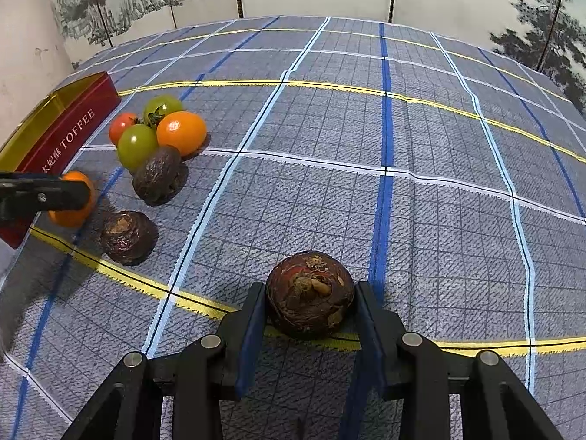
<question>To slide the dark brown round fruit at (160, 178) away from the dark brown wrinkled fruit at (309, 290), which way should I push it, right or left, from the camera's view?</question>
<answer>left</answer>
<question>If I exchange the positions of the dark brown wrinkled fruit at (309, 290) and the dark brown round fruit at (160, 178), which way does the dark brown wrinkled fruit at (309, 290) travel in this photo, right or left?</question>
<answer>left</answer>
